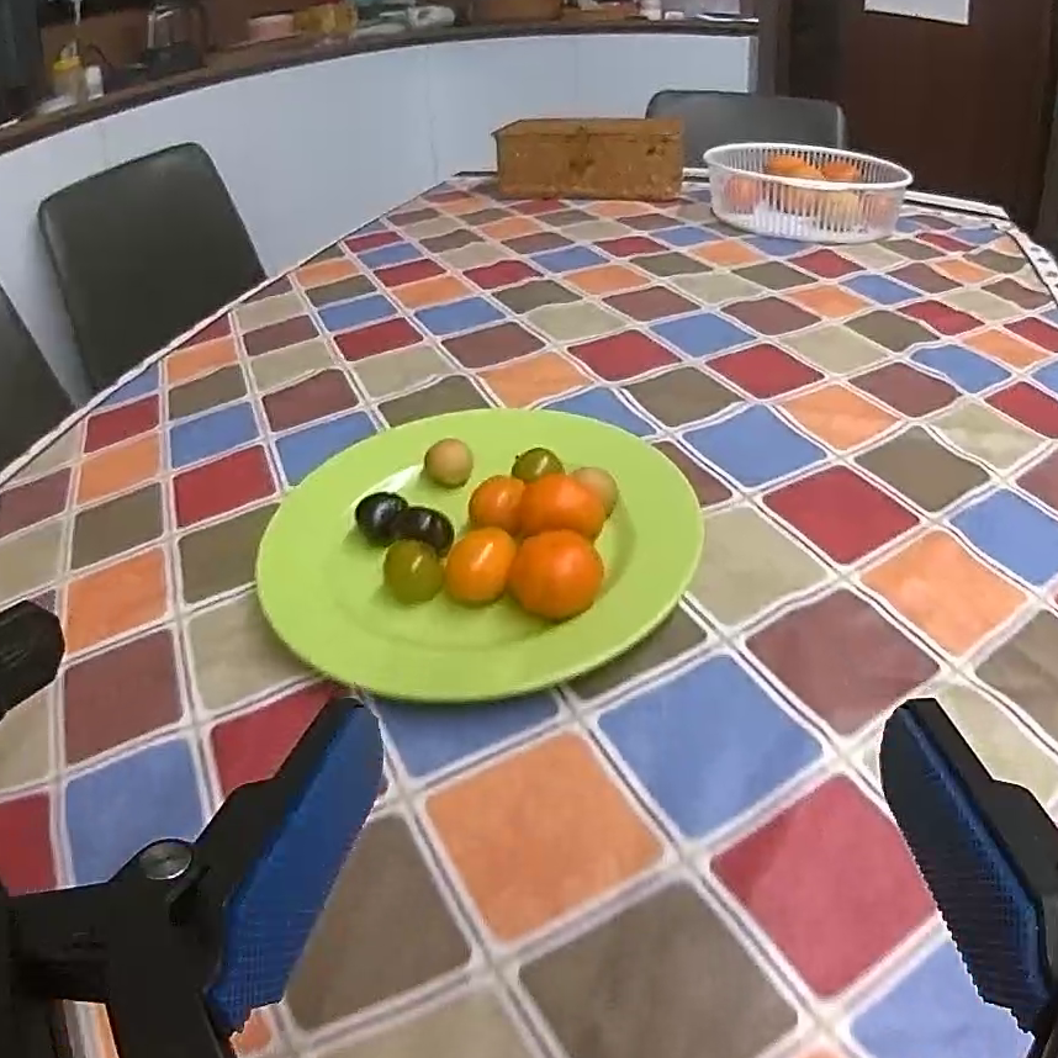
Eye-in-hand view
If the hand sits mid-frame, which side of it, left or right, has more room to spare because of the green plate located at (328, 609)?
right
To keep a napkin apart from the white basket located at (788, 209), which side of the photo, left or right, should it be placed on?
left
After mirroring the image left-to-right, is the white basket located at (788, 209) on the left or right side?
left
